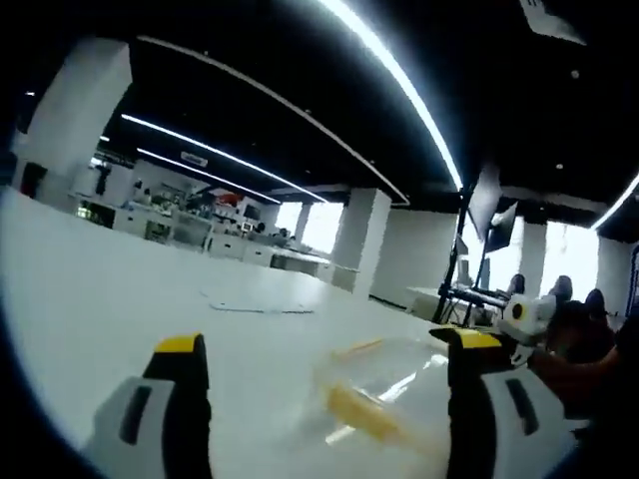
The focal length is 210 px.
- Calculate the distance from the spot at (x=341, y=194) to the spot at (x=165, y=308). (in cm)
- Approximately 617.2 cm.
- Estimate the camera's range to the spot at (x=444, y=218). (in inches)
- I'd say 186.9 in.
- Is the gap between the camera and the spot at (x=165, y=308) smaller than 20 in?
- yes
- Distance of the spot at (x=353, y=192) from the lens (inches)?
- 201.8 in from the camera.
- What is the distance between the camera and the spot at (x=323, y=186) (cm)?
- About 584.6 cm.
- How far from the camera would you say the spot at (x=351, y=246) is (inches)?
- Estimated at 187.1 in.
